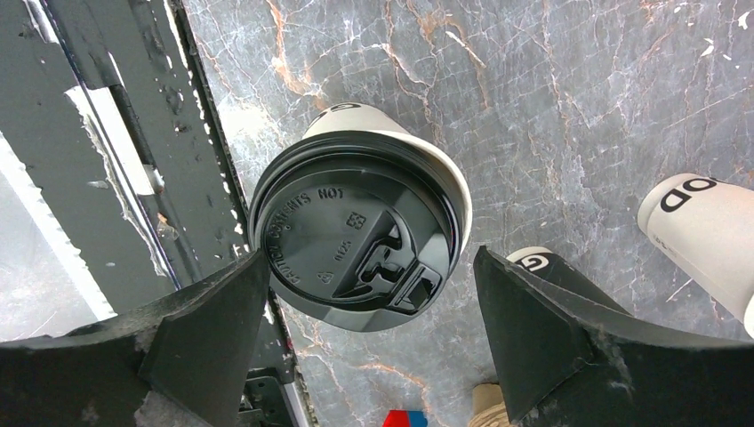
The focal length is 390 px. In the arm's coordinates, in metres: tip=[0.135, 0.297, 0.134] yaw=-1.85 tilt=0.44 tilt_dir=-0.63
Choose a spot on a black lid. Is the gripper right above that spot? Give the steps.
Black lid: at (356, 231)
Spot straight below the gripper: (370, 256)
Error right in the image ≈ -0.005 m
Error up in the image ≈ 0.011 m
Image right, in the arm's axes = (cos(yaw), sin(yaw)) = (cos(-1.85), sin(-1.85)) = (-0.276, -0.961)
Image up, in the arm's axes = (-sin(yaw), cos(yaw)) = (0.961, -0.276)
Move = error right × image right + error up × image up = -0.005 × (-0.276, -0.961) + 0.011 × (0.961, -0.276) = (0.012, 0.002) m
Goal = tip + move = (0.135, 0.297) + (0.012, 0.002) = (0.147, 0.299) m
Distance to move = √(0.012² + 0.002²) = 0.012 m
Lined up (within 0.02 m)? 0.012 < 0.02, so yes
